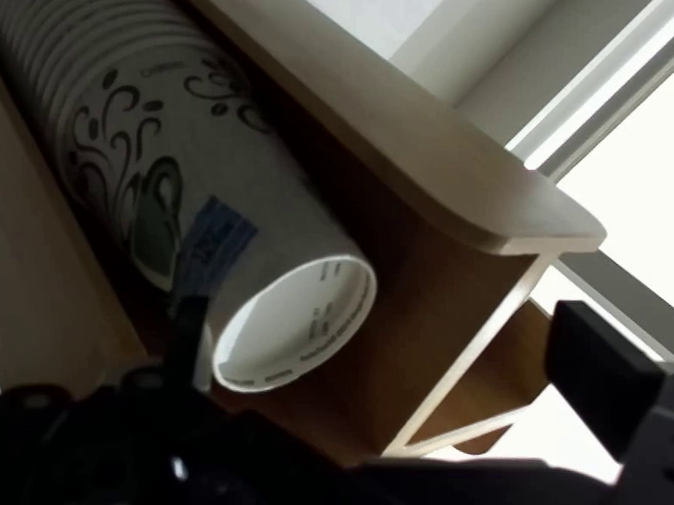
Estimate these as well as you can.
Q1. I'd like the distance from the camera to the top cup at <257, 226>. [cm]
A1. Roughly 18.4 centimetres from the viewpoint.

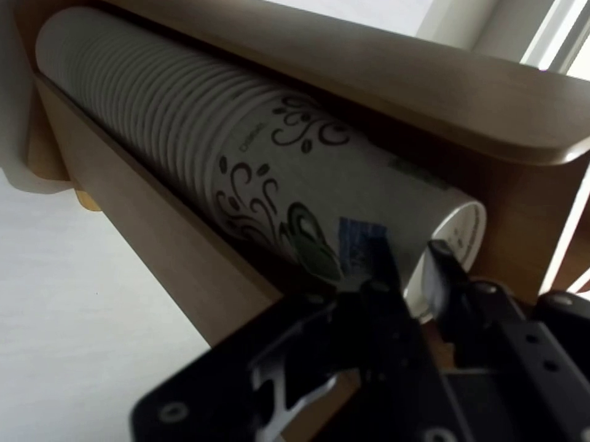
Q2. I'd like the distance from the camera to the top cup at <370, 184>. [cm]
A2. Roughly 17.4 centimetres from the viewpoint.

